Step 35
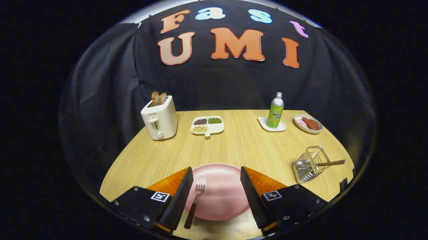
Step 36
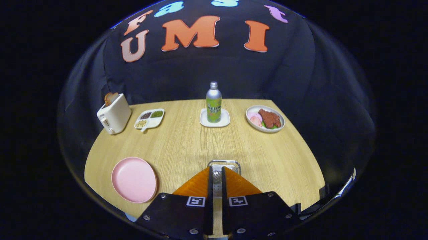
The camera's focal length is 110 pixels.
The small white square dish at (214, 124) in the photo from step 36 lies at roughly 47.8 centimeters from the camera.
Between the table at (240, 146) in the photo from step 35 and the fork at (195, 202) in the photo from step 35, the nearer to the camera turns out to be the fork.
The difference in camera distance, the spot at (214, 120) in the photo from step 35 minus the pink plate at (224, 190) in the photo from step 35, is 33.8 centimeters.
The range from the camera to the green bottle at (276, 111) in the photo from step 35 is 44.9 centimeters.
